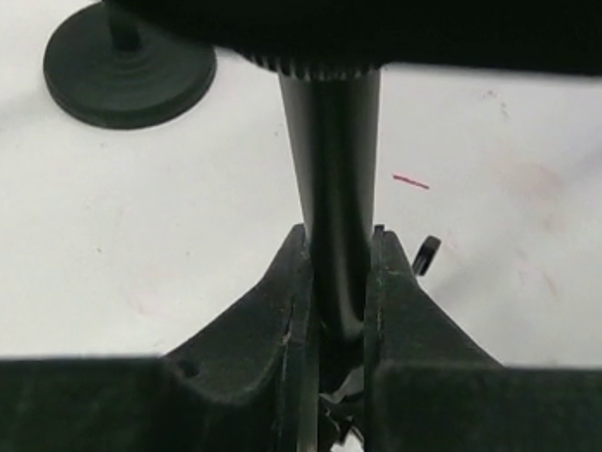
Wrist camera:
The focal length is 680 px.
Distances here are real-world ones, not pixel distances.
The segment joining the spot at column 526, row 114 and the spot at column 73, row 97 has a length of 30 centimetres.
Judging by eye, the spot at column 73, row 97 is 43 centimetres from the camera.
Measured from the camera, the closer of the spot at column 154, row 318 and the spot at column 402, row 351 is the spot at column 402, row 351.
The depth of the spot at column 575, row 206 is 42 centimetres.
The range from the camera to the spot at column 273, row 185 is 42 centimetres.
